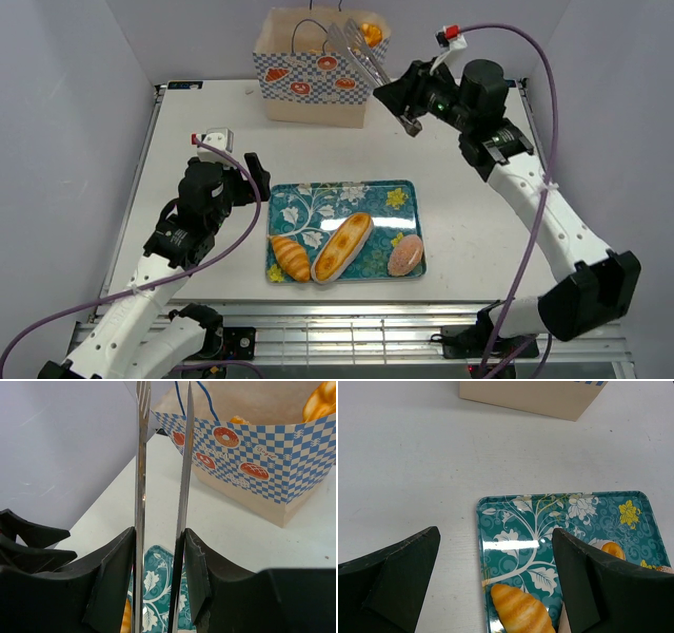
how far do the fingers have to go forward to get to the bag at (262, 459)
Round it. Answer in a sentence. To be level with the bag at (262, 459), the gripper must still advance 19 cm.
how far sideways is the bag at (262, 459) from the tool tip
Round it. Answer in a sentence. The off-center distance of the bag at (262, 459) from the gripper centerline is 16 cm right.
